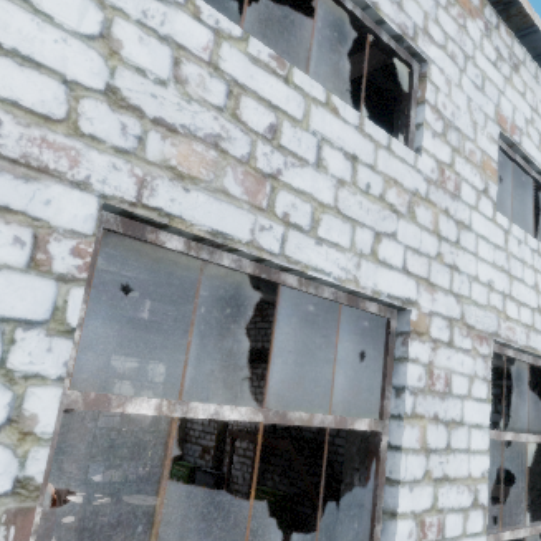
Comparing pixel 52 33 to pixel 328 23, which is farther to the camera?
pixel 328 23

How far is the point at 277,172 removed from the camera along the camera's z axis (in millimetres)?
3678

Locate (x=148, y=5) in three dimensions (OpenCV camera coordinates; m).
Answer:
(-0.70, -1.53, 3.09)

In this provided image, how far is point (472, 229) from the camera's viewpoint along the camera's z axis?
18.2 ft

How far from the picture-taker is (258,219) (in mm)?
3532

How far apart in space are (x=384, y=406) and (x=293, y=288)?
1430 mm

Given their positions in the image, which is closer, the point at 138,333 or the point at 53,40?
the point at 53,40

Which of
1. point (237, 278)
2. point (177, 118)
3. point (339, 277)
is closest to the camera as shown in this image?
point (177, 118)

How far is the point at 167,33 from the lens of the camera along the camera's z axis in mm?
3166

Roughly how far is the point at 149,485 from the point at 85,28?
22.8 m

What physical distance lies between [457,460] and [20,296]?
4.19 metres

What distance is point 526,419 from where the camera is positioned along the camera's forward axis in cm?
848

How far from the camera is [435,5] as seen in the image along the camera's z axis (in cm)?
542

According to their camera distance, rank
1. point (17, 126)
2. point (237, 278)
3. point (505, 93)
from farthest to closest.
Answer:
point (505, 93)
point (237, 278)
point (17, 126)

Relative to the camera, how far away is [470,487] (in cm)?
509

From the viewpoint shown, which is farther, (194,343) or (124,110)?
(194,343)

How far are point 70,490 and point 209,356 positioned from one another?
7149 millimetres

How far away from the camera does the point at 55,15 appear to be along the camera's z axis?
272cm

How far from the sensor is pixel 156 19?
10.2 feet

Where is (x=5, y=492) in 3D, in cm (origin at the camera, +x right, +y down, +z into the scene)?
(-116, 98, 241)

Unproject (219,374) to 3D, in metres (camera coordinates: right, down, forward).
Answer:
(-2.08, 4.36, 22.41)

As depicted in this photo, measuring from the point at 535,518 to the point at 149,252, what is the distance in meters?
7.62

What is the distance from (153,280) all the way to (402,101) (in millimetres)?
19622
